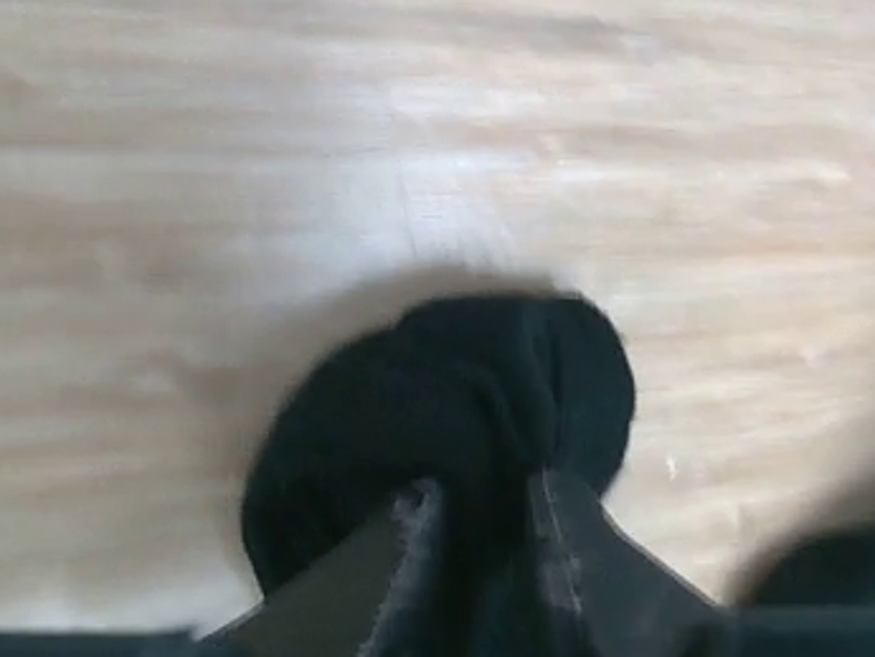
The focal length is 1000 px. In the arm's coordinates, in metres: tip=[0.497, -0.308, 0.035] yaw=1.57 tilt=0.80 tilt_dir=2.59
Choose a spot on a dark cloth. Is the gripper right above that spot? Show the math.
Dark cloth: pixel (493, 389)
Where the gripper would land: (447, 439)
Offset right in the picture ≈ 0.001 m
Offset up in the picture ≈ 0.011 m
Picture right, in the arm's axes = (cos(yaw), sin(yaw)) = (cos(1.57), sin(1.57)) = (0.001, 1.000)
Picture up, in the arm's axes = (-sin(yaw), cos(yaw)) = (-1.000, 0.001)
Move = offset right · picture right + offset up · picture up = 0.001 · (0.001, 1.000) + 0.011 · (-1.000, 0.001) = (-0.011, 0.001) m
Target = tip + move = (0.497, -0.308) + (-0.011, 0.001) = (0.486, -0.307) m
Distance to move = √((-0.011)² + 0.001²) = 0.011 m
Lined up (within 0.02 m)? 0.011 < 0.02, so yes
